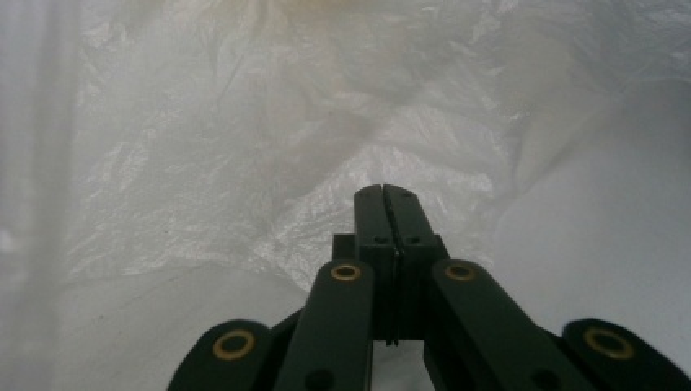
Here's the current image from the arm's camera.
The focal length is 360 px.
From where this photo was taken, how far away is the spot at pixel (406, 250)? 7.9 cm
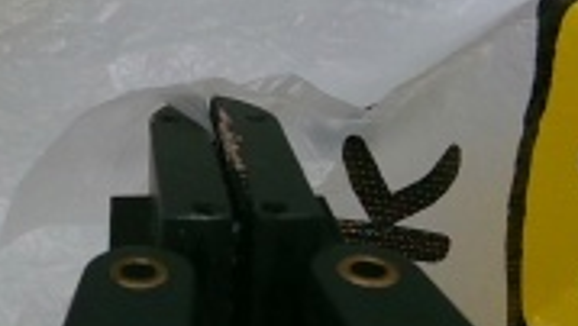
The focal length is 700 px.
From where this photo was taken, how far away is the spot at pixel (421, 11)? 25.9 cm
